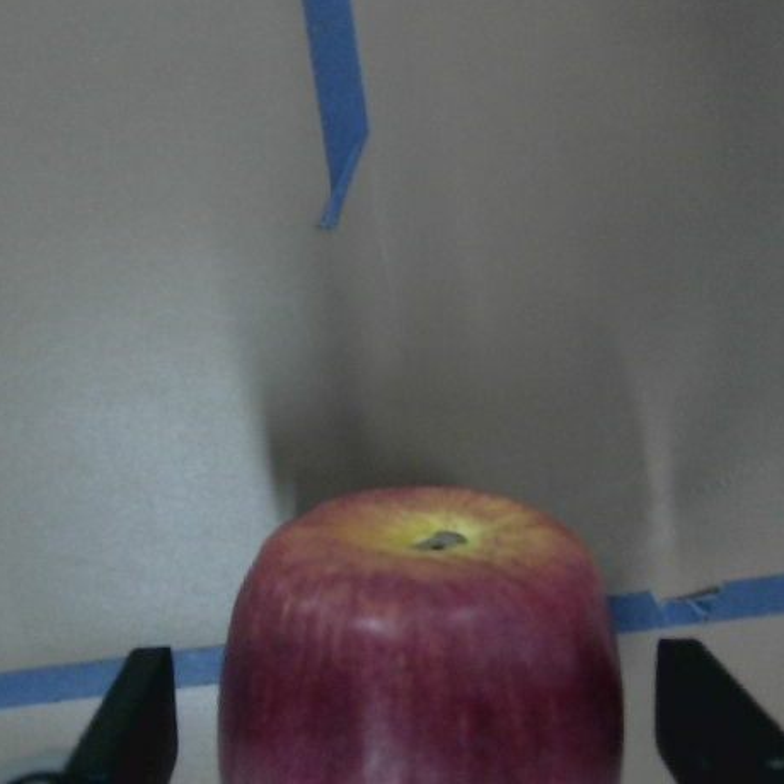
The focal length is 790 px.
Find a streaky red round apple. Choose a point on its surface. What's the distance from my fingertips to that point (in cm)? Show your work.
Where the fingertips would meet: pixel (411, 665), depth ~ 16.0 cm
Streaky red round apple: pixel (421, 638), depth ~ 12.1 cm
Ahead = object depth - fingertip depth = 12.1 - 16.0 = -3.9 cm
Right of the fingertips ~ -0.1 cm
Down from the fingertips ~ -1.9 cm
Distance = sqrt(ahead**2 + right**2 + down**2) = sqrt((-3.9)**2 + (-0.1)**2 + (-1.9)**2) = 4.3 cm
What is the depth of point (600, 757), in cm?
12.7
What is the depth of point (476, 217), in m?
0.170
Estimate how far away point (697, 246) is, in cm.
16.9
